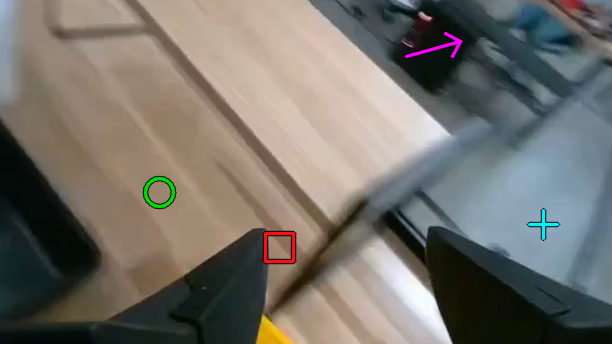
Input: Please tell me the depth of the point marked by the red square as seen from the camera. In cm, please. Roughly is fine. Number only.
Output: 39
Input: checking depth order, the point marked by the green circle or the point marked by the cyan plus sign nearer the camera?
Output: point marked by the green circle
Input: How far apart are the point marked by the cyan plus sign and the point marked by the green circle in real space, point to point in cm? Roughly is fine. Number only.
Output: 228
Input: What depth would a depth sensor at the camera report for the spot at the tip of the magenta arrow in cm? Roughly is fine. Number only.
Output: 234
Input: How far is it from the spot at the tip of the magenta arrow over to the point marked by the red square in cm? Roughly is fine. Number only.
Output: 237
